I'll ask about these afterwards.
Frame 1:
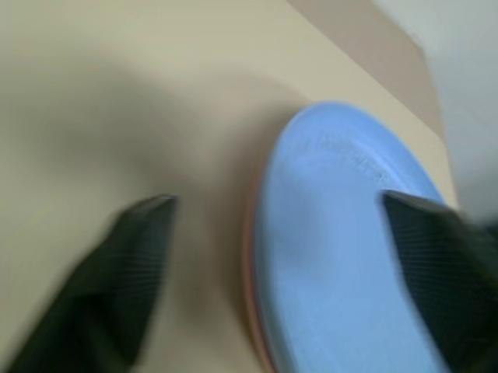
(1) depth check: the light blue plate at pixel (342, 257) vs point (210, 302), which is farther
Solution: Probably the light blue plate at pixel (342, 257).
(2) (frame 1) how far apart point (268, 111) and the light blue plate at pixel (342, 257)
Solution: Roughly 11.1 centimetres in a straight line.
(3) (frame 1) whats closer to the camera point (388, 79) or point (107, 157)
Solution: It's point (107, 157).
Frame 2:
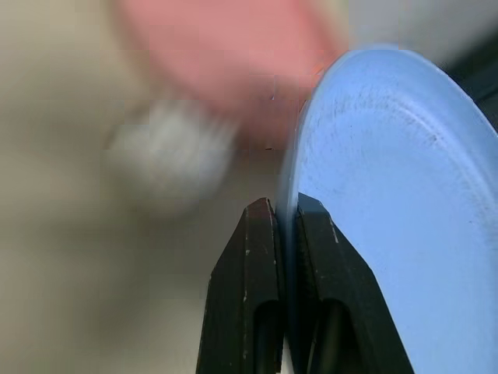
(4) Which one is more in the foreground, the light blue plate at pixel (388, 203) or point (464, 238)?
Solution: The light blue plate at pixel (388, 203) is closest.
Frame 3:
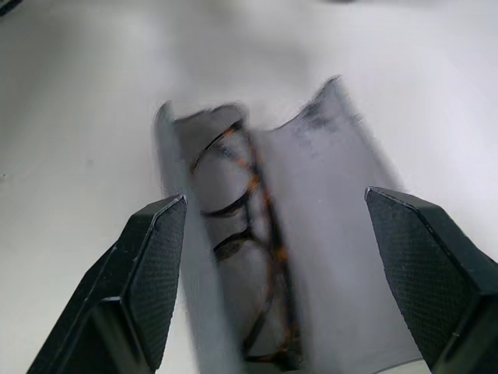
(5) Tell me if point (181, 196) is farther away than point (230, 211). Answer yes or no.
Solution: No.
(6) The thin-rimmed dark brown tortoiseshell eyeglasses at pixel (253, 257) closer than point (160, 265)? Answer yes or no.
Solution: No.
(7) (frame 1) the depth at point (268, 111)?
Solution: About 22.0 centimetres.
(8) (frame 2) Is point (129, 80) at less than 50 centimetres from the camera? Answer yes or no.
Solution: Yes.
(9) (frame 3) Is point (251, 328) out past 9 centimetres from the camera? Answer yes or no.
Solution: Yes.
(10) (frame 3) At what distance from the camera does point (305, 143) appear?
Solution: It's 20.9 centimetres away.
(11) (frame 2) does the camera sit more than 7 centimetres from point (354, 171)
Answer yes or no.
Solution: Yes.
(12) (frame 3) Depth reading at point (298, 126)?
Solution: Roughly 21.7 centimetres.
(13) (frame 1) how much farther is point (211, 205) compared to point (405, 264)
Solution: Point (211, 205) sits 6.6 centimetres further back.
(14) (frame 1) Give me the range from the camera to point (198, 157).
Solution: 16.5 centimetres, roughly.
